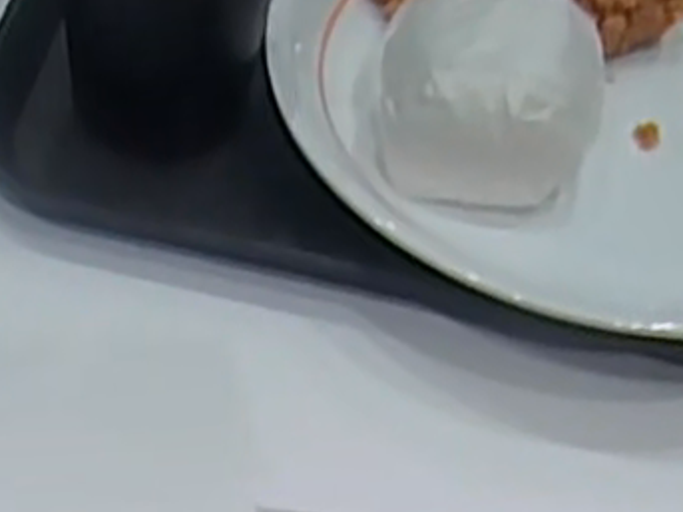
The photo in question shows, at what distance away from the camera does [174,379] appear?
1.321 ft

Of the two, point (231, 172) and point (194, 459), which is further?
point (231, 172)

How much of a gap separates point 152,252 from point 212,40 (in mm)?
68

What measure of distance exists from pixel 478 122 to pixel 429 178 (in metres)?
0.03

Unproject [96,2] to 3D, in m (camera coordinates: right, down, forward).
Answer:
(-0.071, -0.074, 0.391)

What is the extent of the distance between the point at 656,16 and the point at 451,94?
0.10 metres

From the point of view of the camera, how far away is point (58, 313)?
410 mm

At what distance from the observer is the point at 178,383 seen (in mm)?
402

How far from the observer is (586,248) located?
0.44 metres

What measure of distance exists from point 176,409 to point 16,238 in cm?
7.8

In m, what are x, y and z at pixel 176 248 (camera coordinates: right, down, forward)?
(-0.052, -0.003, 0.425)

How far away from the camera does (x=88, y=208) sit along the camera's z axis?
431mm

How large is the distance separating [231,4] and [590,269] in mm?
137

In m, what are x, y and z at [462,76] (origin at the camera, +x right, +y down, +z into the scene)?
(0.035, -0.053, 0.409)

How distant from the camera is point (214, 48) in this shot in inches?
16.38

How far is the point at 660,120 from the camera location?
0.47 m

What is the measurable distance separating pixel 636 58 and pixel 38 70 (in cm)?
20.8

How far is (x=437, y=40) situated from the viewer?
0.42 meters

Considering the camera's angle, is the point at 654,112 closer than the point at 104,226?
No

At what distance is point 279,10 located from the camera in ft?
1.49
